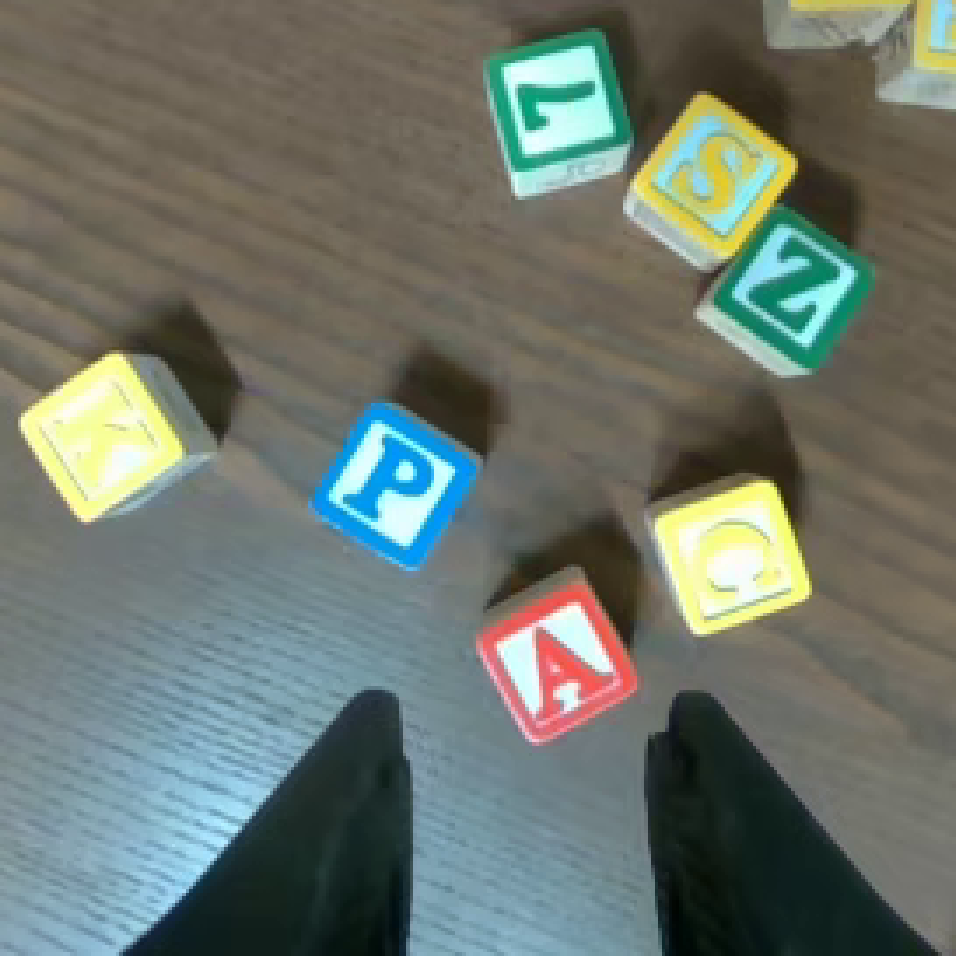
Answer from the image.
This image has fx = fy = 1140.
<question>If the camera rolled a half turn around its lens axis, which side of the image would the yellow block at (x=726, y=541) be on, right or left?</question>
<answer>left</answer>
<question>Panning which way, right or left, would be a mistake if you want the yellow block at (x=726, y=541) centred in the shot?</question>
<answer>left</answer>
